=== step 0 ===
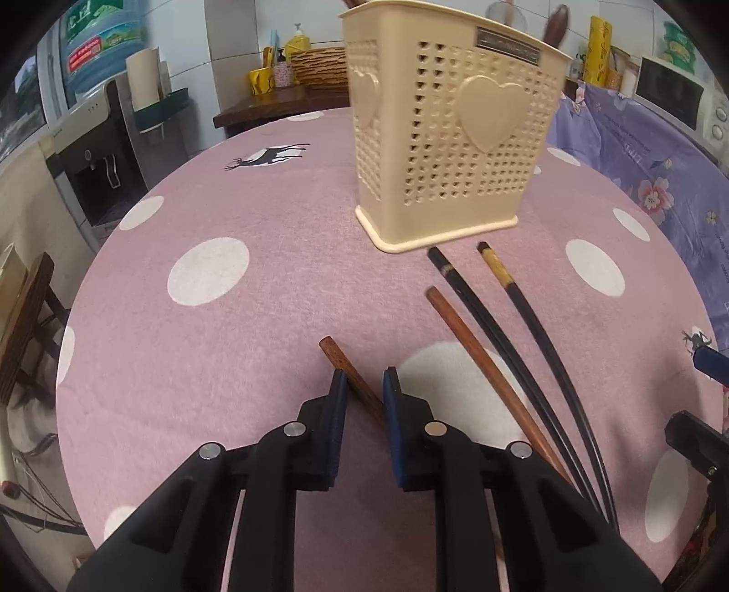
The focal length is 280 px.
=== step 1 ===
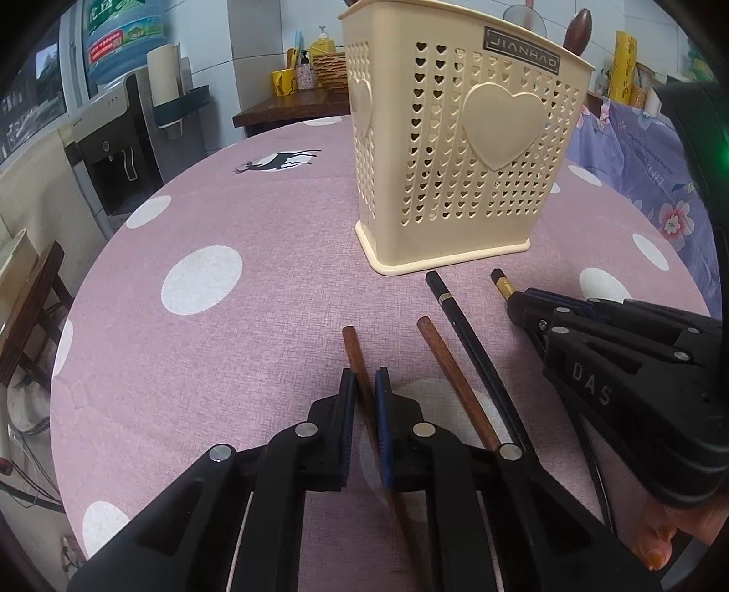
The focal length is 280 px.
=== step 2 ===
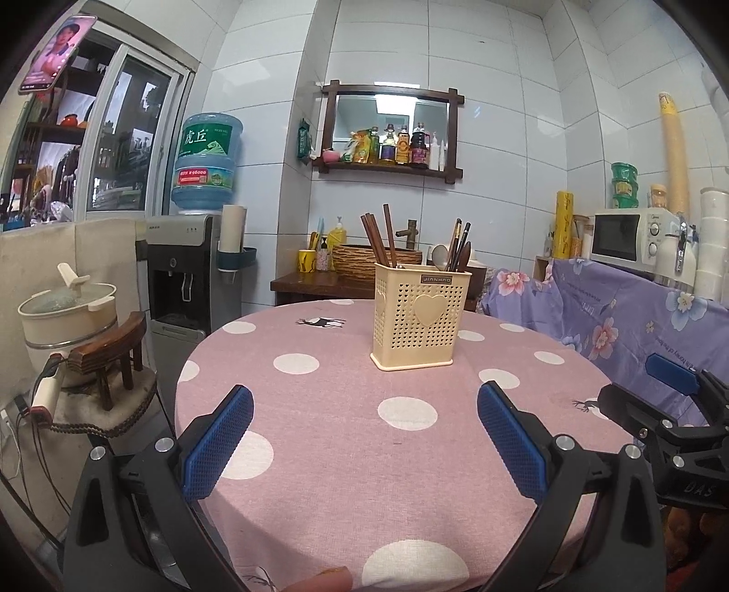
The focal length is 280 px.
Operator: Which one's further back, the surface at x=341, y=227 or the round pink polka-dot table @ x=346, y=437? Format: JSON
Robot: {"result": "surface at x=341, y=227"}
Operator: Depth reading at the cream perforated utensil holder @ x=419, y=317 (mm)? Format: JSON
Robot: {"result_mm": 406}
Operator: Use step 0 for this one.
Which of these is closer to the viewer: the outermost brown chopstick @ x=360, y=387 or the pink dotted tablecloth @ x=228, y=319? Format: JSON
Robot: {"result": "outermost brown chopstick"}
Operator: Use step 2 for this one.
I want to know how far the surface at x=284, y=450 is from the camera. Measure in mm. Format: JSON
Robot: {"result_mm": 232}
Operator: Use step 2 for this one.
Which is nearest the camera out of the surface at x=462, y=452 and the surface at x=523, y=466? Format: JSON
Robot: {"result": "surface at x=523, y=466"}
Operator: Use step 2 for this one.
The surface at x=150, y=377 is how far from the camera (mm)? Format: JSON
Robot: {"result_mm": 482}
